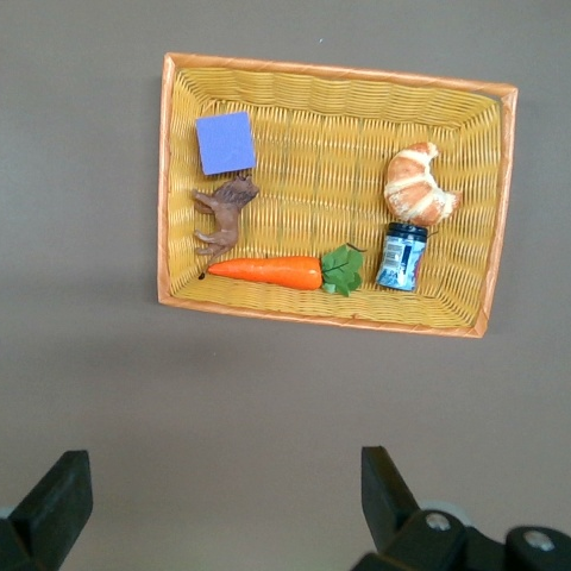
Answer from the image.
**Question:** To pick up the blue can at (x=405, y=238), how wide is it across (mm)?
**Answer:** roughly 43 mm

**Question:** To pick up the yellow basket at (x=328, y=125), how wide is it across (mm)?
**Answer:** roughly 394 mm

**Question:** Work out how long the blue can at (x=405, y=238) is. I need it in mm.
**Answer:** roughly 78 mm

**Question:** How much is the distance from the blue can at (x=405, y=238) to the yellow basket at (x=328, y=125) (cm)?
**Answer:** roughly 17 cm

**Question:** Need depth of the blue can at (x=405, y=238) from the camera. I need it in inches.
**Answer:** roughly 21 in

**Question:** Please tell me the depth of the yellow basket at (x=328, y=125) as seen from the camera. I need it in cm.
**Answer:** roughly 57 cm

